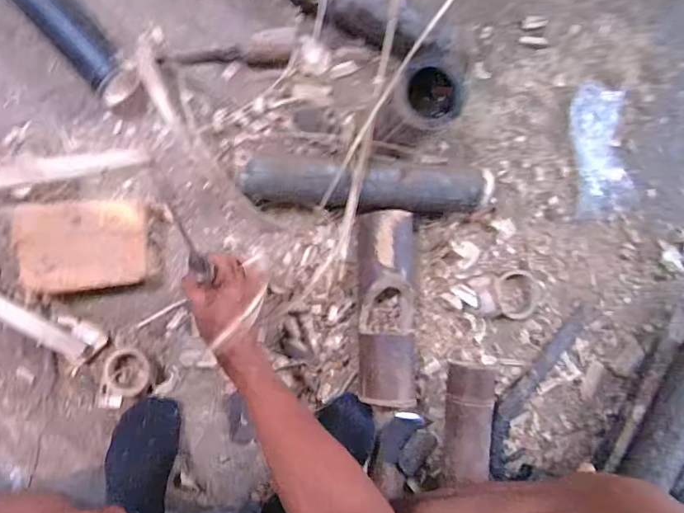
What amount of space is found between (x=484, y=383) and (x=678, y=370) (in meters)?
0.356

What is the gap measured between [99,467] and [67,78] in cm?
54.8

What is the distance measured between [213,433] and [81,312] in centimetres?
25.8

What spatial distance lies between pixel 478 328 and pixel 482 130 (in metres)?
0.311

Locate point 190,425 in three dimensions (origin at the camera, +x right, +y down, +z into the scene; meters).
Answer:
(-0.220, 0.245, 0.622)

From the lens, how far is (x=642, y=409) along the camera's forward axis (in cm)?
78.8

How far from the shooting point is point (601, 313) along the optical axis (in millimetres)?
827

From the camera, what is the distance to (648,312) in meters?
0.843

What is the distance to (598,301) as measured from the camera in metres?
0.829

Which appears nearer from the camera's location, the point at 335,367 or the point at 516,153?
the point at 335,367

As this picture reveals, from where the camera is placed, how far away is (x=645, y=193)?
33.30 inches

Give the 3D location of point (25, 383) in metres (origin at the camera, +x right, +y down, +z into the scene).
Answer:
(-0.444, 0.176, 0.574)

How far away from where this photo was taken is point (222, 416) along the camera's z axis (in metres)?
0.632

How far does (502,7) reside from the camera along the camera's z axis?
0.842 metres

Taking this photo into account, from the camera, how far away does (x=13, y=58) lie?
0.617 m

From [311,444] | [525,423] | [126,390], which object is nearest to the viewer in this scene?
[311,444]

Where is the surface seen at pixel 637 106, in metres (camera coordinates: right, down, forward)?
(0.481, -0.241, 0.909)

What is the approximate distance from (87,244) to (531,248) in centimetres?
67.6

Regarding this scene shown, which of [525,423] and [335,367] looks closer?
[335,367]

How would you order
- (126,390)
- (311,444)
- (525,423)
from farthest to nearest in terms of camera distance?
(525,423)
(126,390)
(311,444)

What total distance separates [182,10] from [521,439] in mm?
831

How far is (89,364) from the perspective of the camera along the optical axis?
1.979 feet

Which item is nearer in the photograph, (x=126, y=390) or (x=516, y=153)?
(x=126, y=390)
